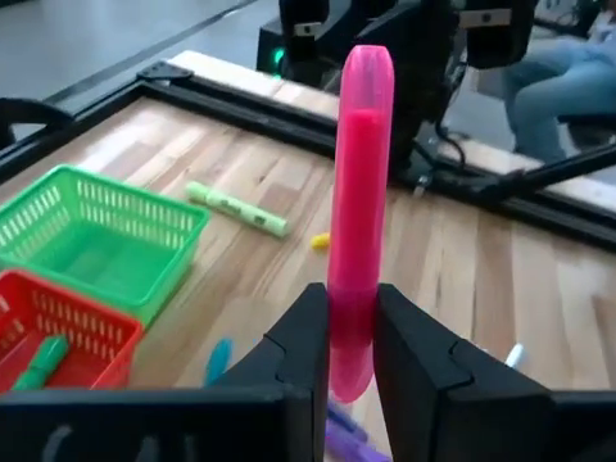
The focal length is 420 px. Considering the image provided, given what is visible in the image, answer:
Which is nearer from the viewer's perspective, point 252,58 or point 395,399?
point 395,399

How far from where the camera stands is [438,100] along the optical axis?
1.549 feet

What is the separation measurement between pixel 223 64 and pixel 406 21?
1.698 ft

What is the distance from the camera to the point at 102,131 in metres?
0.534

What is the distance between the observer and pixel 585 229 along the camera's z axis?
519mm

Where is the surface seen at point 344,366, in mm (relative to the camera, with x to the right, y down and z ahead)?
(9, 33, 101)

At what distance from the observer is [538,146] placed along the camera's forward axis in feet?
6.180

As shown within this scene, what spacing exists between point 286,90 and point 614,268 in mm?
530

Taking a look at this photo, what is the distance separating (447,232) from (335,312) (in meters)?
0.432

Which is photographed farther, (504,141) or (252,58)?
(252,58)

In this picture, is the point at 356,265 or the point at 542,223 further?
the point at 542,223

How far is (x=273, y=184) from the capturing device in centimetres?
51.3

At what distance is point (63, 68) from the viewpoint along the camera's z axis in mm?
2417

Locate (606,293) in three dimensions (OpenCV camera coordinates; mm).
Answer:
(343, 72, 465)

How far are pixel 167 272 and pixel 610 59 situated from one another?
84.92 inches

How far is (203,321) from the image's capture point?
0.358m

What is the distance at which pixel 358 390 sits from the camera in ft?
0.347

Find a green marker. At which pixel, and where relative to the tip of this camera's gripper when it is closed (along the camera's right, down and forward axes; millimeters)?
(39, 363), offset (-200, 73, 182)

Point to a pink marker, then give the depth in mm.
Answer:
(362, 193), 88 mm
